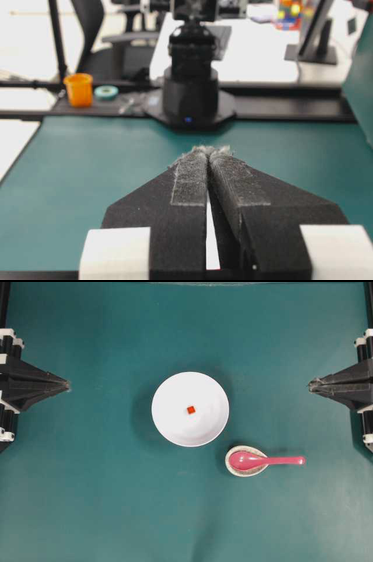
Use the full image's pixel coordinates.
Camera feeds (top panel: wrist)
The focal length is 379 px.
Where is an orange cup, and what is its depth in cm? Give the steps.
Pixel: (79, 88)
Edge pixels: (66, 90), (92, 90)
Apparent size = 92 − 66 = 26 px
Real size ≈ 5.5 cm
Distance from the camera = focal length × real size / apparent size = 379 × 5.5 / 26 = 80.2 cm
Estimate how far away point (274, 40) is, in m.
1.389
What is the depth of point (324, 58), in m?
1.227
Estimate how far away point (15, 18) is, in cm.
375.0
